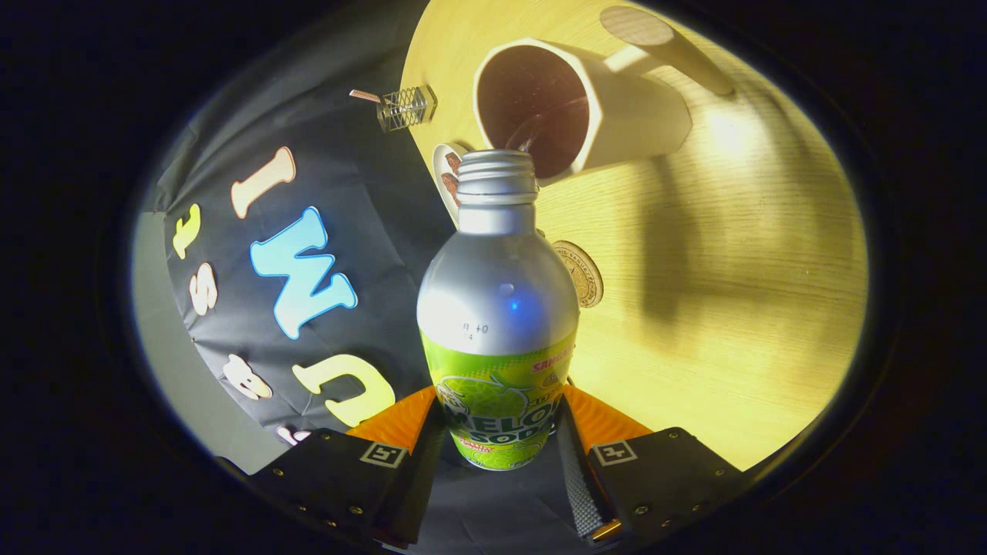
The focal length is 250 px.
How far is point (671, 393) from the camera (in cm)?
25.9
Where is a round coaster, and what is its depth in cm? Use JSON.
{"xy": [581, 270], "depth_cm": 30.7}
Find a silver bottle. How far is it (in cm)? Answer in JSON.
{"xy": [497, 293], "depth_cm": 7.4}
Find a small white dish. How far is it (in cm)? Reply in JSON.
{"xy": [446, 173], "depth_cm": 46.9}
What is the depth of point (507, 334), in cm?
7.5
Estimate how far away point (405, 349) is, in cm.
67.8
